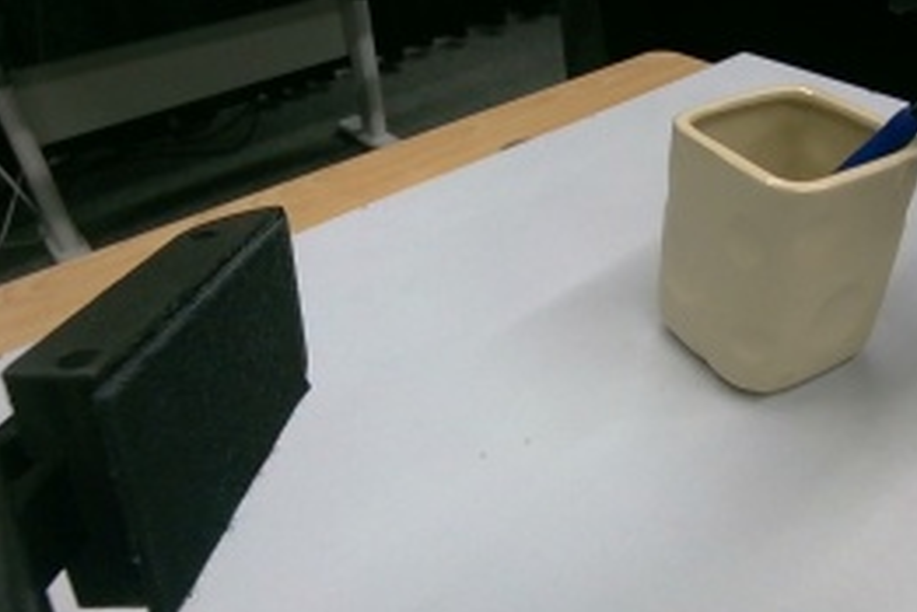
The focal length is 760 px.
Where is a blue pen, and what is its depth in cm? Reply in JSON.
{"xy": [894, 131], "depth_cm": 29.9}
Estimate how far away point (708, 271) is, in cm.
31.9
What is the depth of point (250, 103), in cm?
219.6
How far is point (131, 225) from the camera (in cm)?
170.8
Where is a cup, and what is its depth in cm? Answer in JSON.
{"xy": [778, 236], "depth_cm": 28.2}
